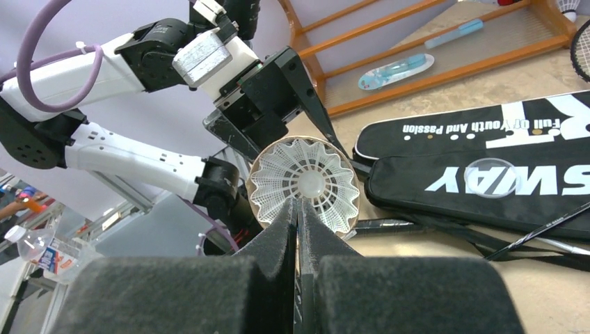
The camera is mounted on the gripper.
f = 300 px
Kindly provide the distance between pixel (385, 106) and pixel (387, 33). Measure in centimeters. 23.3cm
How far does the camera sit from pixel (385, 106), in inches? 25.6in
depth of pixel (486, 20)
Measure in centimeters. 65.3cm
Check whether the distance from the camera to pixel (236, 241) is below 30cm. no
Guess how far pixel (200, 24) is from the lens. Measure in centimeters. 31.6cm
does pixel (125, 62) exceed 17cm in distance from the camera yes
